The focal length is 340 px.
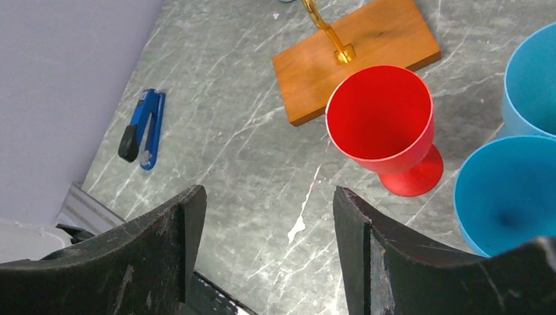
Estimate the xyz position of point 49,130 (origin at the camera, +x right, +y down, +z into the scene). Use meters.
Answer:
(-0.445, -0.053, 0.656)

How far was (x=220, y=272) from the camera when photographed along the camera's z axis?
49.2 cm

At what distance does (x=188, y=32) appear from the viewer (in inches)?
26.52

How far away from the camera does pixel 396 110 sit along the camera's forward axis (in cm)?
31.6

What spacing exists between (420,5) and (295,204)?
0.317 m

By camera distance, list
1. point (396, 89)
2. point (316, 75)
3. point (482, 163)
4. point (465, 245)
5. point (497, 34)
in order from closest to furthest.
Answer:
point (482, 163)
point (396, 89)
point (465, 245)
point (497, 34)
point (316, 75)

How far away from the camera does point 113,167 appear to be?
680 millimetres

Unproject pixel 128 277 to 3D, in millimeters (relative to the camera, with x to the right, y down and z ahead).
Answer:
(-35, 28, 79)

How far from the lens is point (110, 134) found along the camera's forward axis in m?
0.715

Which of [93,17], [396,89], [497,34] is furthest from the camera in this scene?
[93,17]

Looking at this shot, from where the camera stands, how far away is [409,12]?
42.9 cm

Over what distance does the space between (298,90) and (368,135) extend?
0.178 metres

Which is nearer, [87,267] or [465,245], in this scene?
[87,267]

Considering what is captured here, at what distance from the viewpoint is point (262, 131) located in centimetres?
52.0

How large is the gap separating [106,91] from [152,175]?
9.68 inches

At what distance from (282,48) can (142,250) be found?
500 mm

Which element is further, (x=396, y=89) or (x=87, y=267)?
(x=396, y=89)

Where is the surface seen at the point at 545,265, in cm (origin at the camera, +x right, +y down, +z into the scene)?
(2.9, 1.2, 3.6)

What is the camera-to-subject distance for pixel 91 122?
71.6cm

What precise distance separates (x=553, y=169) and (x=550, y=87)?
8.3cm

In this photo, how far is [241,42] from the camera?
0.593 m

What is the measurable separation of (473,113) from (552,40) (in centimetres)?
15.8

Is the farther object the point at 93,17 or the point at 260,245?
the point at 93,17
